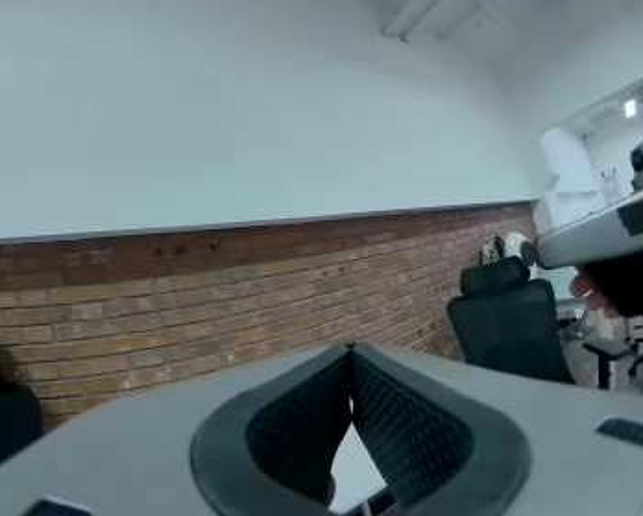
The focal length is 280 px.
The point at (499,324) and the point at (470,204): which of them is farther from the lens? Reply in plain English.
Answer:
The point at (470,204) is more distant.
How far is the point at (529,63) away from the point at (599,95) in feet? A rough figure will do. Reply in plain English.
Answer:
approx 3 feet
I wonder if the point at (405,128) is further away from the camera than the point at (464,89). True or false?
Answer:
false
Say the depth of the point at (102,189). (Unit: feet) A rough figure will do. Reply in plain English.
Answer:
Somewhere near 2 feet.
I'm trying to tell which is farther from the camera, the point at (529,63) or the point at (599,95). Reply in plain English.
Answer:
the point at (529,63)
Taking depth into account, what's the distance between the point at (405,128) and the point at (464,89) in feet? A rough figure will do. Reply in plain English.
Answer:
They're about 4 feet apart.
